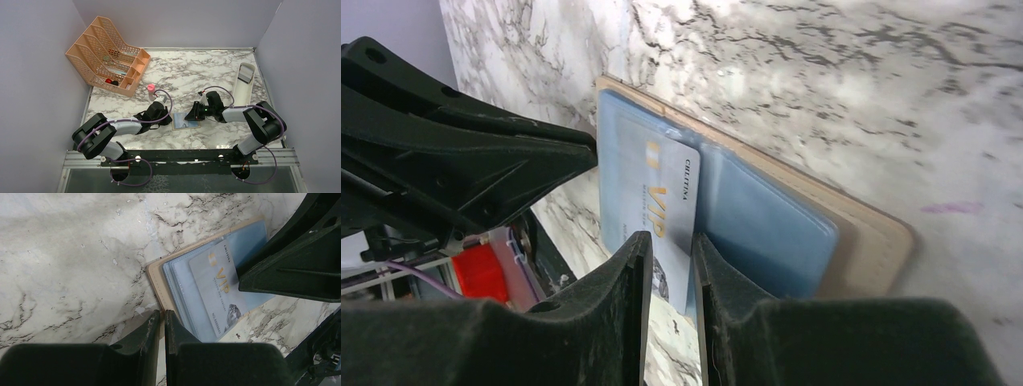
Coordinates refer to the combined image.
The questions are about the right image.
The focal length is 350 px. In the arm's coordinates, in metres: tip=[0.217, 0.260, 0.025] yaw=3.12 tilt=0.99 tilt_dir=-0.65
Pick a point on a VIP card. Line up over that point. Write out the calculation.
VIP card: pixel (659, 197)
Where the gripper would land: (680, 236)
Error right in the picture ≈ -0.014 m
Error up in the picture ≈ 0.014 m
Picture right, in the arm's axes = (cos(yaw), sin(yaw)) = (cos(3.12), sin(3.12)) = (-1.000, 0.022)
Picture up, in the arm's axes = (-sin(yaw), cos(yaw)) = (-0.022, -1.000)
Move = error right × picture right + error up × picture up = -0.014 × (-1.000, 0.022) + 0.014 × (-0.022, -1.000) = (0.014, -0.014) m
Target = tip + move = (0.217, 0.260) + (0.014, -0.014) = (0.231, 0.246) m
Length of the move = √(0.014² + (-0.014)²) = 0.01980 m
Lined up before moving (within 0.02 m)? 0.01980 < 0.02, so yes
